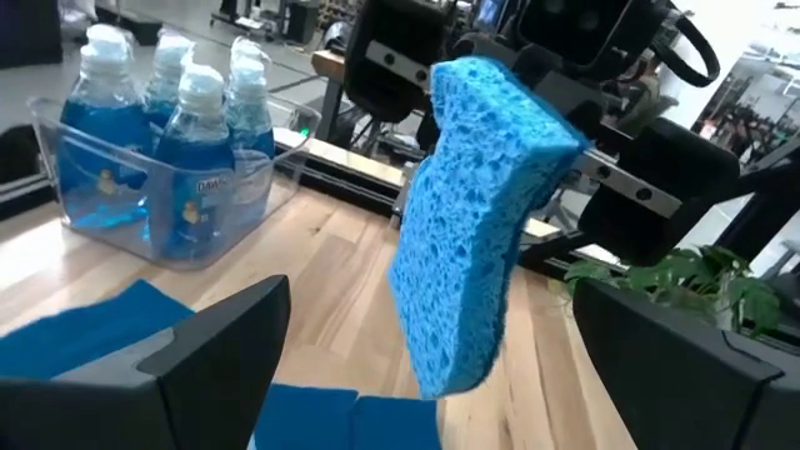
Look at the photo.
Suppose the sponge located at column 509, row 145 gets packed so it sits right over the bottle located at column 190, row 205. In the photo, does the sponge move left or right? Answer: left
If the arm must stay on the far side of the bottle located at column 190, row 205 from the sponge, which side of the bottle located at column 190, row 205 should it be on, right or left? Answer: left
